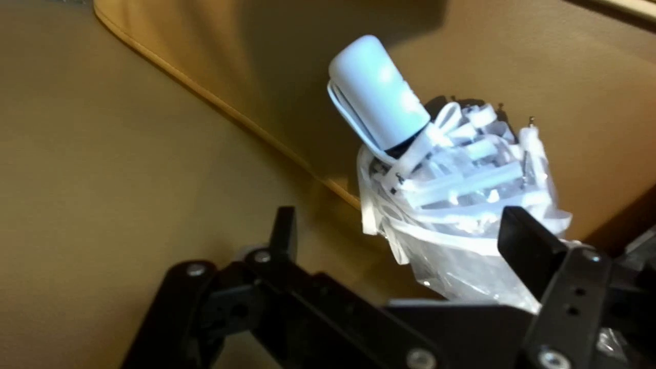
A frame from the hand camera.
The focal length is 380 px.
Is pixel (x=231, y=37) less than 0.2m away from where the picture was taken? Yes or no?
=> no
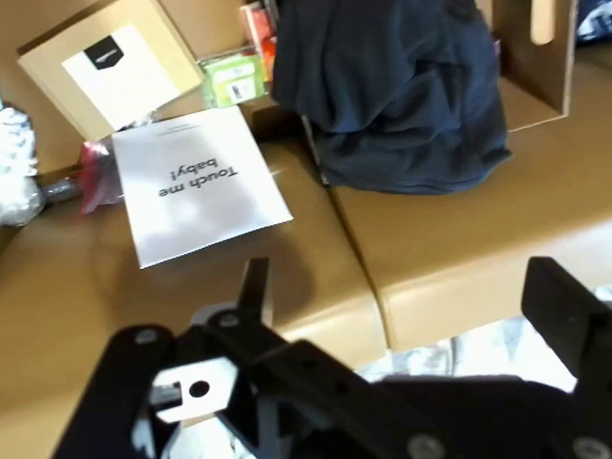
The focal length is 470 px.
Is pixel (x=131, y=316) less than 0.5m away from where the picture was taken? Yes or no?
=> no
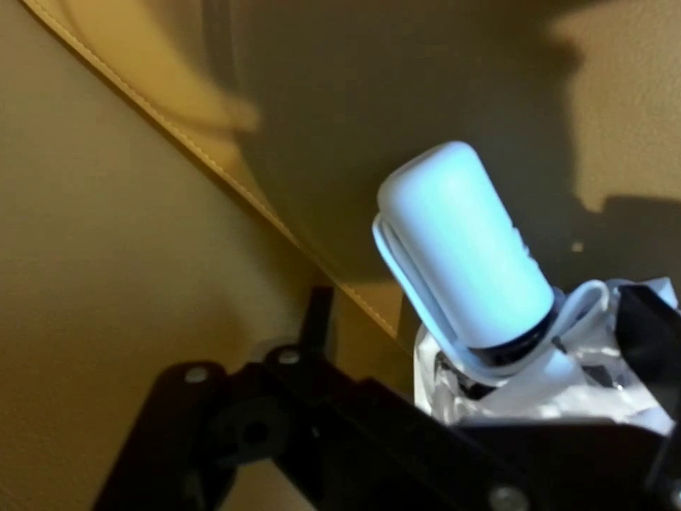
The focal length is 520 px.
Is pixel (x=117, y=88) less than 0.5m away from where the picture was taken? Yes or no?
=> yes
